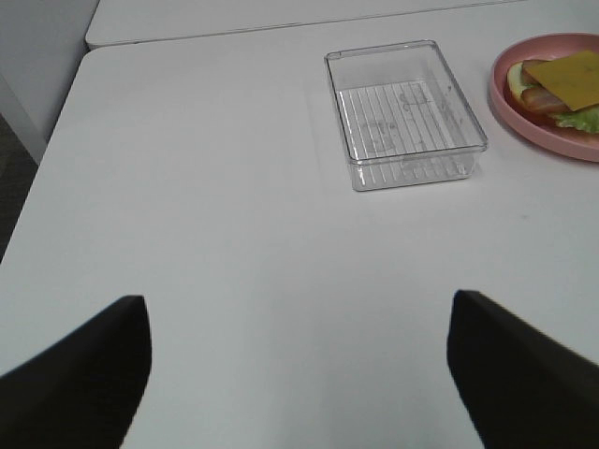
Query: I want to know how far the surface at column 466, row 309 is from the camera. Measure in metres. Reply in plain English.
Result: The depth of the surface at column 466, row 309 is 0.109 metres.
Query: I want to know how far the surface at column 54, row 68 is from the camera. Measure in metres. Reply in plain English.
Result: The depth of the surface at column 54, row 68 is 0.620 metres.
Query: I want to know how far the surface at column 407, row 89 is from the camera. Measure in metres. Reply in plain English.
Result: The depth of the surface at column 407, row 89 is 0.579 metres.
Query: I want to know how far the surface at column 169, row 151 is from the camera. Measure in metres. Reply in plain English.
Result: The depth of the surface at column 169, row 151 is 0.537 metres.
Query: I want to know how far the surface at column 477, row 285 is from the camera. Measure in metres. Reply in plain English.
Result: The depth of the surface at column 477, row 285 is 0.397 metres.
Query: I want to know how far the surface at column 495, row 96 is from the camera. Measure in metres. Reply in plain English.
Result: The depth of the surface at column 495, row 96 is 0.529 metres.
